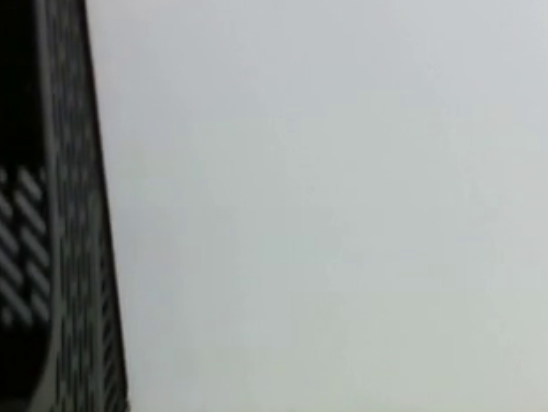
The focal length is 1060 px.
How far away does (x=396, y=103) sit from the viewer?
1.729 ft

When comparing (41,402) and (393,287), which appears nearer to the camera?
(41,402)

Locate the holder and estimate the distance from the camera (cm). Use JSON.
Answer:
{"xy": [66, 221], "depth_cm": 45.3}

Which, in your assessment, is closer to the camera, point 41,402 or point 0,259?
point 41,402

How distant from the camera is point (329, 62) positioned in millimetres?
523

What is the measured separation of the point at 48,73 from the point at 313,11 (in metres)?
0.14

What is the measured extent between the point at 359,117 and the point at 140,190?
116 millimetres

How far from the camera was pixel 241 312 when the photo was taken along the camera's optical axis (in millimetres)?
559

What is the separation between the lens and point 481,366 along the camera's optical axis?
1.844 ft

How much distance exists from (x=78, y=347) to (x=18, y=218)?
10.4cm

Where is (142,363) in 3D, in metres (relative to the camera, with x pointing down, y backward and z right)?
(0.085, -0.569, -0.071)

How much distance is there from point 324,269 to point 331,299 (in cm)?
1.7

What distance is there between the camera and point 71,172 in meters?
0.47

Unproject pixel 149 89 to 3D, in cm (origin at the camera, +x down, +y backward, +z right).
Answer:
(-5.7, -53.0, -6.1)

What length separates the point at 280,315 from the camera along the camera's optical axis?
1.835ft

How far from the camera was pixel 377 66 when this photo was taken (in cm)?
52.3

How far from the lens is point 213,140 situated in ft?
1.76
